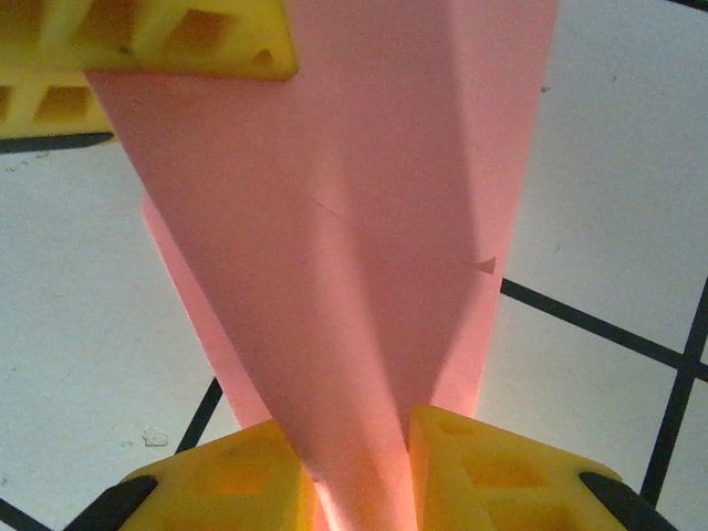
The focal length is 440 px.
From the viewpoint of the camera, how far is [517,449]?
0.230ft

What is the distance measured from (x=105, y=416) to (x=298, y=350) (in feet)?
0.174

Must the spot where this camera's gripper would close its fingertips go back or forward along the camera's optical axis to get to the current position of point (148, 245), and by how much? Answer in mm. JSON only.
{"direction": "forward", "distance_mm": 24}

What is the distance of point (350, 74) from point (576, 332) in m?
0.087

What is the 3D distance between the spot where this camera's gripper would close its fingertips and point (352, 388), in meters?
0.009

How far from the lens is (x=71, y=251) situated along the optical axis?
0.118m

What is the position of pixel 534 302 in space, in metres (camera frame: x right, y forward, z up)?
(0.045, 0.108, -0.008)

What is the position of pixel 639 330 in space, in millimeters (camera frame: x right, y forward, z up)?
(69, 104, -14)

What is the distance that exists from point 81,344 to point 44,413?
0.060 feet

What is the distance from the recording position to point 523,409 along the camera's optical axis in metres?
0.102

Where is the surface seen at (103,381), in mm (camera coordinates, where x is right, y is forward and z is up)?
(-63, 110, -28)

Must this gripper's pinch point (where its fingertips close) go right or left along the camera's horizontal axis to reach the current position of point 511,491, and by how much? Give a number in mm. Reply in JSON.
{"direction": "right", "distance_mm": 19}

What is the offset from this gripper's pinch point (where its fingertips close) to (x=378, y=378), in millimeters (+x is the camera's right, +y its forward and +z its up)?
(4, 5, 10)

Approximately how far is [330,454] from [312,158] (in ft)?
0.230

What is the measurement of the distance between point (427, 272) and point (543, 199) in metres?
0.038

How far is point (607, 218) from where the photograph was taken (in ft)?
0.365

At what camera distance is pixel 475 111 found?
113 mm

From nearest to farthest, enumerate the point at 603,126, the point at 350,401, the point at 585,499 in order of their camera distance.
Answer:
the point at 585,499 < the point at 350,401 < the point at 603,126

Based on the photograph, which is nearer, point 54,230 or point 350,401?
point 350,401

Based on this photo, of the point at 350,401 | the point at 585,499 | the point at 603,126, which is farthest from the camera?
the point at 603,126

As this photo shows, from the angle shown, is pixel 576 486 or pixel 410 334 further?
pixel 410 334

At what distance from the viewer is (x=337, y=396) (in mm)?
97

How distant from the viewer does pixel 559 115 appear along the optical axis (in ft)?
0.390

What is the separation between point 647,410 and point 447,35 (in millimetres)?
106

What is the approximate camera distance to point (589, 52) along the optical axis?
4.83 inches

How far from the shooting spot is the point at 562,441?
0.327ft
